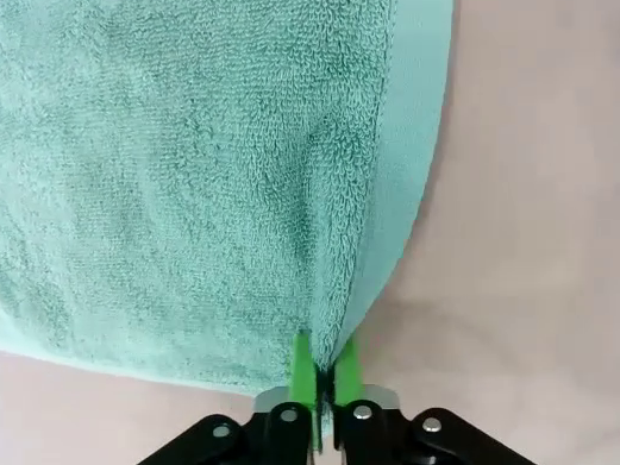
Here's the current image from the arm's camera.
* **3D distance between the spot at (245,106) and the spot at (92,396) (mm):** 168
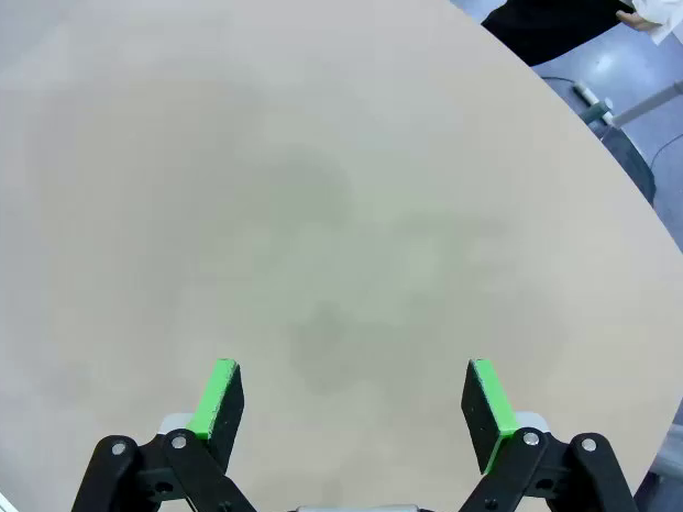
* **3D distance between the spot at (617,97) and the spot at (356,199) (mm):** 2012
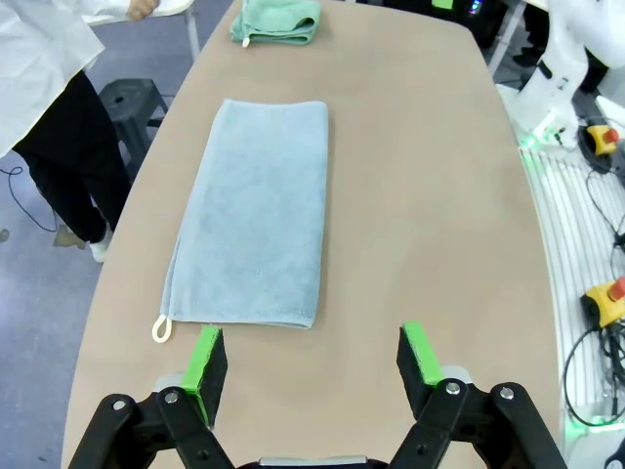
* **3D distance between the spot at (141,142) and the spot at (247,231) (mm):** 1090
